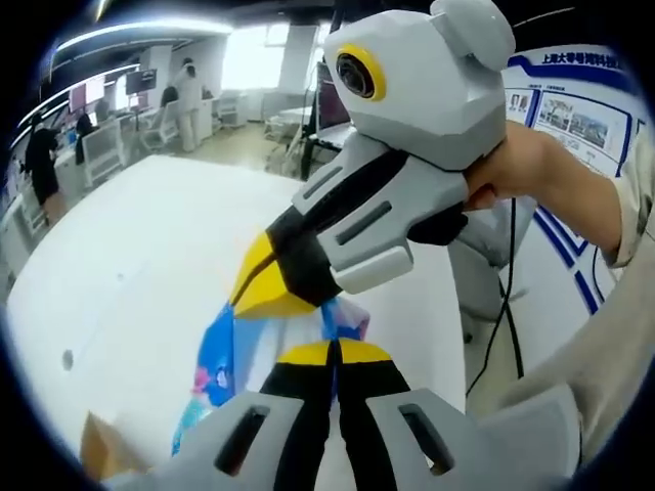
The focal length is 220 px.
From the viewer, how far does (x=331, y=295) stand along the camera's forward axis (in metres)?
0.091

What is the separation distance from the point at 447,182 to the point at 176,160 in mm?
888

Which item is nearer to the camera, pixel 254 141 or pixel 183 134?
pixel 183 134

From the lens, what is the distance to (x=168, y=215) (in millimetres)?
382

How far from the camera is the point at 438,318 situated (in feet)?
1.049

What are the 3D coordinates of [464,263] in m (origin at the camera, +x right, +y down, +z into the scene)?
(0.712, 0.110, 1.048)

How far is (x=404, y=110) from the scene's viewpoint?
0.211ft

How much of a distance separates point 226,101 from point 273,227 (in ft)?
15.262

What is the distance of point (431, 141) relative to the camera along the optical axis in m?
0.066

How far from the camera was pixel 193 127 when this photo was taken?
2426 millimetres

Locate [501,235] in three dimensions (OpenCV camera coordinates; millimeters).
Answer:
(989, -47, 1009)

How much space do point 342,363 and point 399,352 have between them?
0.751ft

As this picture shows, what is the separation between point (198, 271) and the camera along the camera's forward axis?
0.300m

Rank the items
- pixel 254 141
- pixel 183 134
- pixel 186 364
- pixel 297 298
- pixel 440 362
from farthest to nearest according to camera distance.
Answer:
pixel 254 141 → pixel 183 134 → pixel 440 362 → pixel 186 364 → pixel 297 298

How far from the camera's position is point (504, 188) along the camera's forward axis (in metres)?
0.092

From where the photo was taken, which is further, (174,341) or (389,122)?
(174,341)

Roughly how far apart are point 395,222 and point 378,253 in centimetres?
1.3

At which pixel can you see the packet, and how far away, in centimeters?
(217,360), 9.7 centimeters
